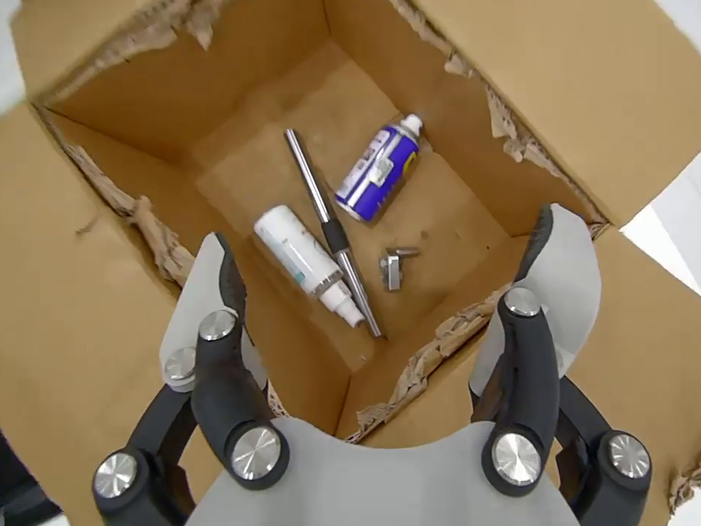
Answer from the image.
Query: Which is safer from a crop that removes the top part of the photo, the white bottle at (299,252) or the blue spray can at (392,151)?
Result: the white bottle
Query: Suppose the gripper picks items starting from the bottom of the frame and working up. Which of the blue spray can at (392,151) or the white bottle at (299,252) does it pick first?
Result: the white bottle
